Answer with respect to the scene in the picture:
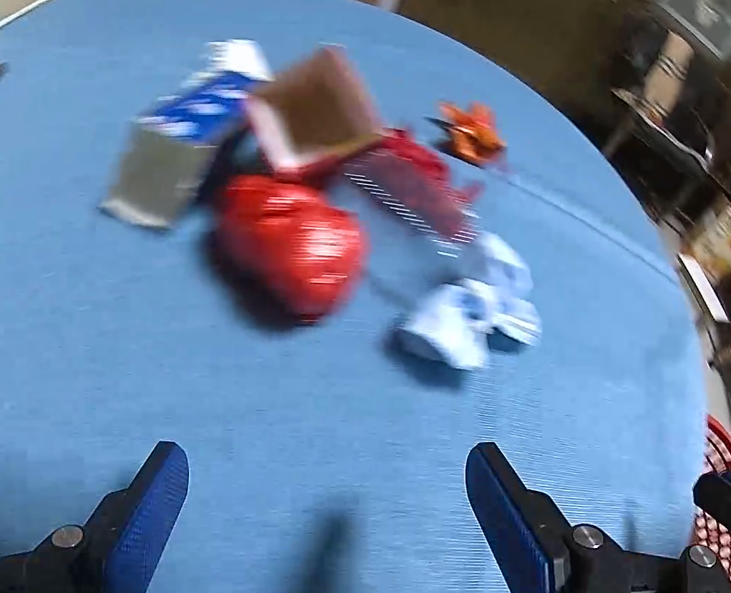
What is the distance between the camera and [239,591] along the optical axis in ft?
0.412

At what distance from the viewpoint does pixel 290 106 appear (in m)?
0.189

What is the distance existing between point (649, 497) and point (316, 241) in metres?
0.248

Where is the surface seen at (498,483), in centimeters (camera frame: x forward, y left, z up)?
(9.3, -3.2, -4.3)

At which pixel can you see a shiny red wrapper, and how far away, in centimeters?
(293, 251), 18.0 centimeters

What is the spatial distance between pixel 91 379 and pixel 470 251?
189 mm

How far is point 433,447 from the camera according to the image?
0.616 ft

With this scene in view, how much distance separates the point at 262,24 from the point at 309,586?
0.529 metres

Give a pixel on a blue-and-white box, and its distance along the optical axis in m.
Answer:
(175,158), 0.184 m

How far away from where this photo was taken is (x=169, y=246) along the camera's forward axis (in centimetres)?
20.6

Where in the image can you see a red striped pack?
[411, 179]

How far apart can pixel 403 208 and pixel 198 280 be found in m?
0.115

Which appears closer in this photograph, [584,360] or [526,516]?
[526,516]

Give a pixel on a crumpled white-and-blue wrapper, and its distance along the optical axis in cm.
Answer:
(468,308), 20.5 cm

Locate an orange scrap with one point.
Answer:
(468,129)

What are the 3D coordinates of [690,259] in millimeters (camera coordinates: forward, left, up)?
(1471, -1372, 185)

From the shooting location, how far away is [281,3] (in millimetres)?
505

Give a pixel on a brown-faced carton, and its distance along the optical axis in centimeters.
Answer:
(318, 111), 18.7 centimeters

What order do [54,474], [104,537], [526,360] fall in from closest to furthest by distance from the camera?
[104,537]
[54,474]
[526,360]

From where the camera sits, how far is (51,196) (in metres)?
0.201

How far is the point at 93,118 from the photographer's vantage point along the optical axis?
25.2 centimetres

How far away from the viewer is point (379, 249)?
25.2cm

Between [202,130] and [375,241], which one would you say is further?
[375,241]
